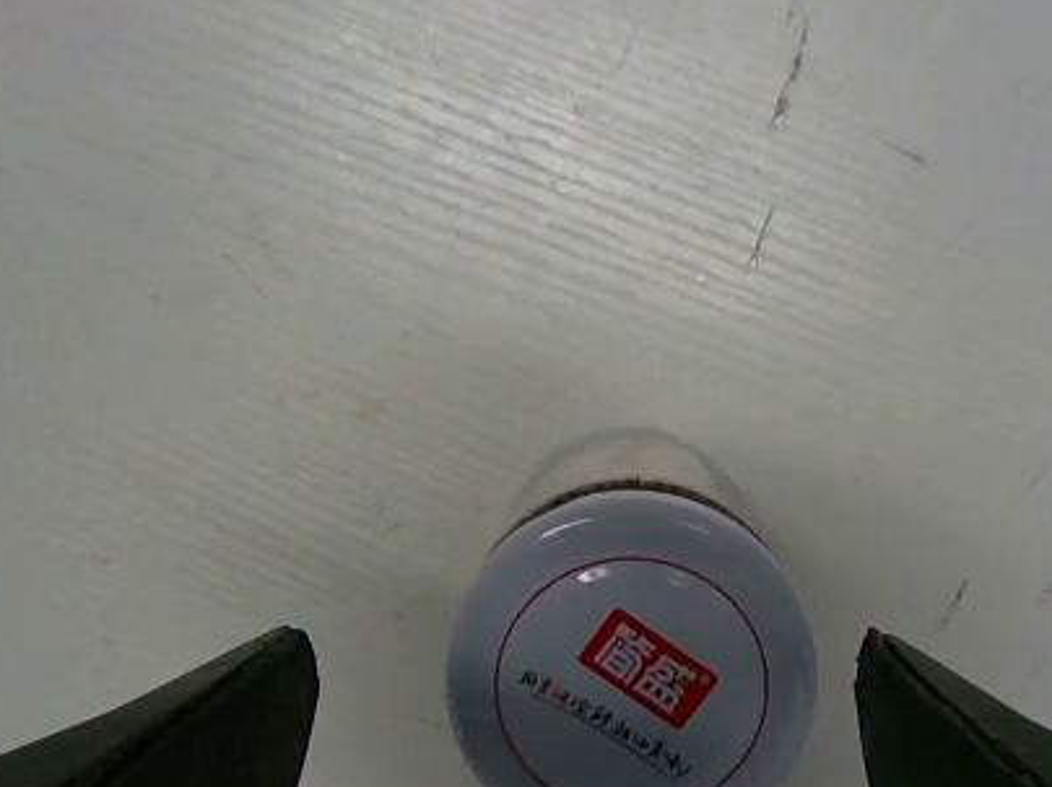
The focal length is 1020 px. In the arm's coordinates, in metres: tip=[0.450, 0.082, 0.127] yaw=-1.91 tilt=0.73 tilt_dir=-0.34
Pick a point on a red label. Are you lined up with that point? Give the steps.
Red label: at (650, 668)
Where the gripper would land, going straight down: (587, 632)
Offset right in the image ≈ 0.011 m
Offset up in the image ≈ -0.006 m
Image right, in the arm's axes = (cos(yaw), sin(yaw)) = (cos(-1.91), sin(-1.91)) = (-0.333, -0.943)
Image up, in the arm's axes = (-sin(yaw), cos(yaw)) = (0.943, -0.333)
Move = offset right · image right + offset up · image up = 0.011 · (-0.333, -0.943) + (-0.006) · (0.943, -0.333) = (-0.009, -0.008) m
New position = tip + move = (0.450, 0.082) + (-0.009, -0.008) = (0.441, 0.074) m
Distance to move = √((-0.009)² + (-0.008)²) = 0.012 m
Lined up (within 0.02 m)? 0.012 < 0.02, so yes
